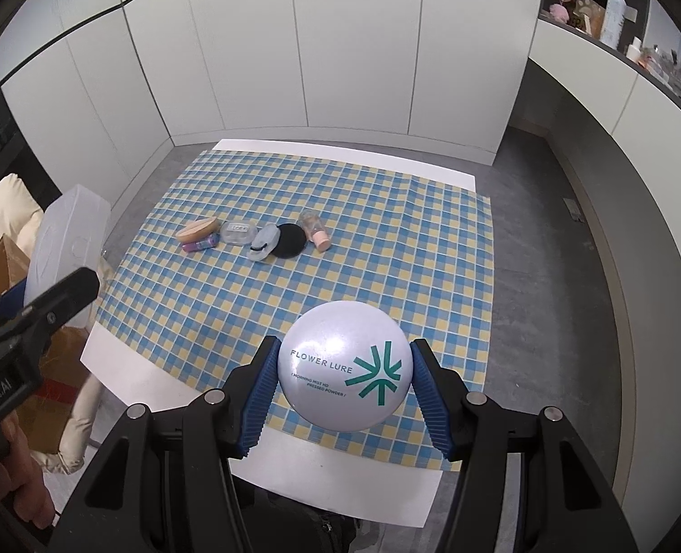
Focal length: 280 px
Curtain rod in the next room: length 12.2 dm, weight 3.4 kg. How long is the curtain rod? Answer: 12.2 dm
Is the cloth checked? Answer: Yes, the cloth has a checked pattern.
Find the distance between the black puff at column 289, row 239 and the camera. Give it in m. Round it. Answer: 0.37 m
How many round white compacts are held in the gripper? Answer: There is one round white compact in the gripper.
please estimate depth for the point at column 156, row 105
Give it in m. Round it. Answer: 1.10 m
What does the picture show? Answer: A gripper holds a round white compact above a checked cloth with several small items on it, in front of pale cabinets.
